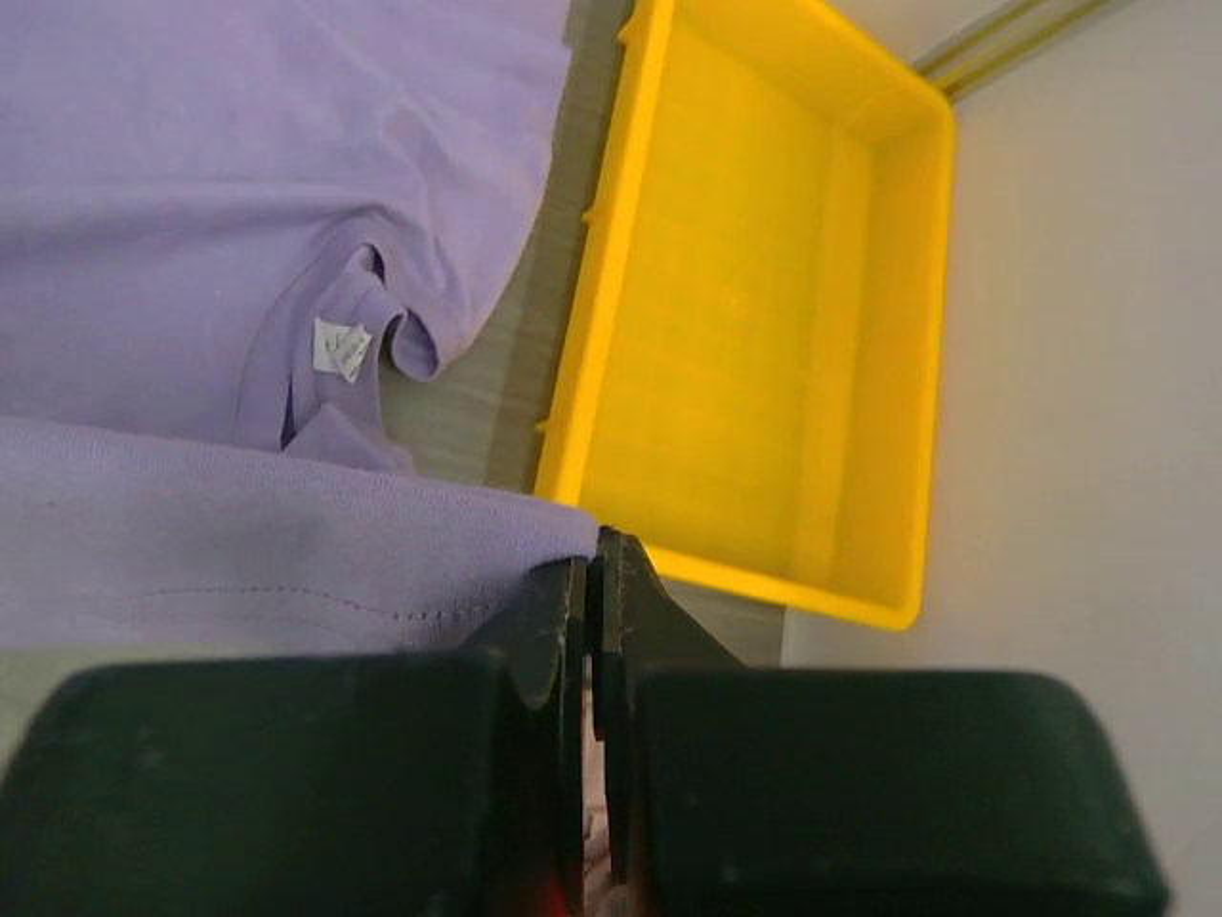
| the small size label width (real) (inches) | 0.8 |
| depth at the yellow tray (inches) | 18.3 |
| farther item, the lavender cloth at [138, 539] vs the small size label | small size label |
